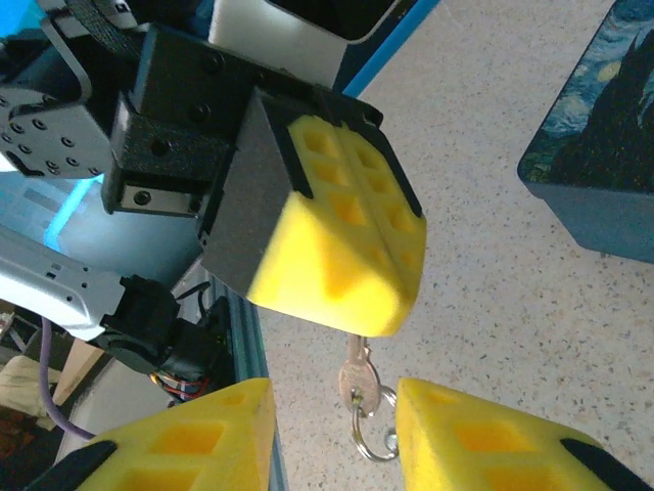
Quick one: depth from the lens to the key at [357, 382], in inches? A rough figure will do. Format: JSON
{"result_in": 4}
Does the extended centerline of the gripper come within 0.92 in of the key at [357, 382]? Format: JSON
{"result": true}
